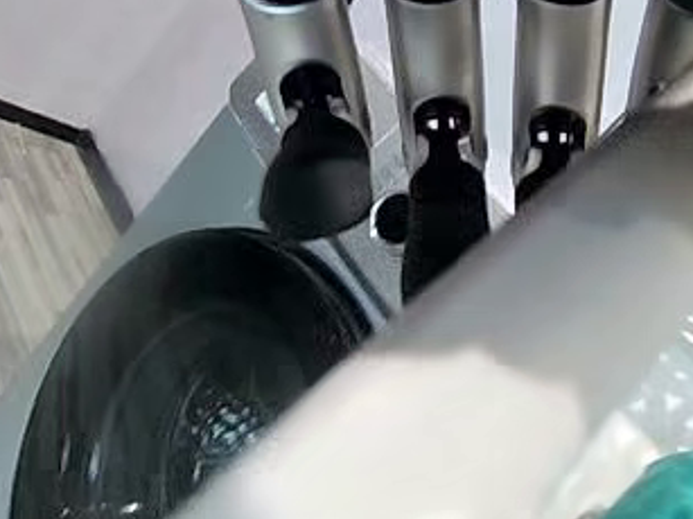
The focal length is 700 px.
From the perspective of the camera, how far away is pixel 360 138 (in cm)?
14.9

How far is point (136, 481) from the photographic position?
2.042 ft

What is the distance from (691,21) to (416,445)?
7.2cm

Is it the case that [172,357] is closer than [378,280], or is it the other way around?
[378,280]

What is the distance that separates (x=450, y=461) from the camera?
0.232 feet

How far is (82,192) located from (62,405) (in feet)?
3.82

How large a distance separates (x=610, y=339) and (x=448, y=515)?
26 millimetres

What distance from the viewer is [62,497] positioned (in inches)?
25.88

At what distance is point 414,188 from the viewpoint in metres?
0.15

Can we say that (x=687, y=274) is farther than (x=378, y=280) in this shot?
No

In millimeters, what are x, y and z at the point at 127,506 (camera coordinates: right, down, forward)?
(-165, 194, 623)

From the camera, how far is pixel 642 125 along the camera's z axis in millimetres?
86

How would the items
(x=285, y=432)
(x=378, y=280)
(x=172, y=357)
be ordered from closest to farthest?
(x=285, y=432)
(x=378, y=280)
(x=172, y=357)

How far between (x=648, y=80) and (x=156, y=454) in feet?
1.86

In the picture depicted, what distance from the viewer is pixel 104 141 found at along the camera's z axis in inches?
68.73

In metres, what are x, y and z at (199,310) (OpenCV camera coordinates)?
(-0.113, 0.040, 0.615)

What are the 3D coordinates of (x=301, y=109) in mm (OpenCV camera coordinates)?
(-9, -30, 146)

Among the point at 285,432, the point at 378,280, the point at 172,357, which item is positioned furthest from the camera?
the point at 172,357

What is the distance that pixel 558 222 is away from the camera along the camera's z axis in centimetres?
7.9

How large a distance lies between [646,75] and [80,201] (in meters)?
1.73

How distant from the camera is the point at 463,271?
0.265 ft
